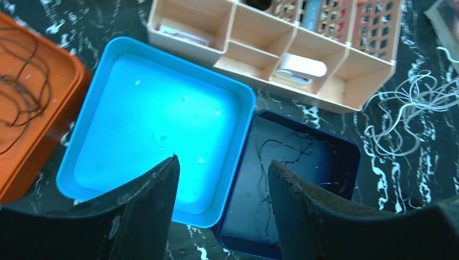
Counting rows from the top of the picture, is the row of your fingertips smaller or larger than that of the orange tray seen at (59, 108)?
larger
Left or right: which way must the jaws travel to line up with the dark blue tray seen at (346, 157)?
right
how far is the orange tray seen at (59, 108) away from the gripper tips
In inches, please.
7.7 inches
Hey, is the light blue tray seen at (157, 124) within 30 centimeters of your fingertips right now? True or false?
true
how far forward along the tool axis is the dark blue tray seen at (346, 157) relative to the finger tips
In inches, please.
4.8 inches
